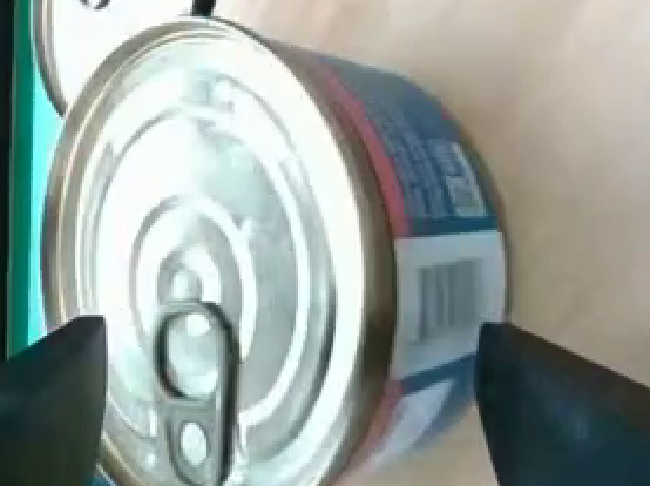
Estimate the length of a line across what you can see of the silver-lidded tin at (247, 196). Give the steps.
True span ≈ 6.9 cm
Endpoints: (184, 19), (344, 470)
Span in pixels = √((344 − 184)² + (470 − 19)²) = 479 px
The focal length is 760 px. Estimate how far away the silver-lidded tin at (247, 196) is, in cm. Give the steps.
Distance = focal length × true span ÷ span in pixels = 760 × 6.9 ÷ 479 = 10.9 cm
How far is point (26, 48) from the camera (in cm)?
34.1
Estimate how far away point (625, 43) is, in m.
0.109
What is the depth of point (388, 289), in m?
0.101
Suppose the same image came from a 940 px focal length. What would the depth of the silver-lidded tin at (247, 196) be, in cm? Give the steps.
Distance = focal length × true span ÷ span in pixels = 940 × 6.9 ÷ 479 = 13.5 cm
